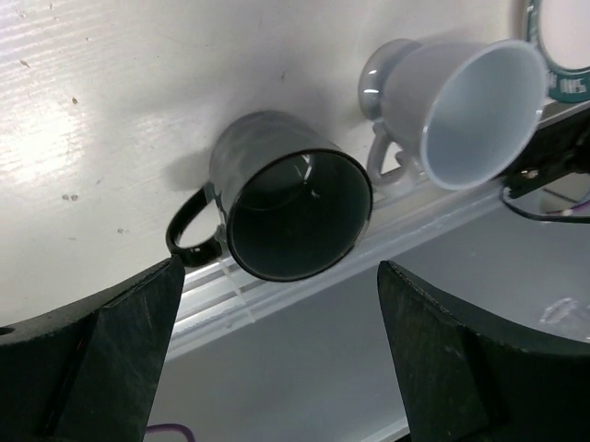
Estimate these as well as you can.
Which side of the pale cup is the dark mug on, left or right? left
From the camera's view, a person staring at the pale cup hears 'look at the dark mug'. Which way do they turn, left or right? left
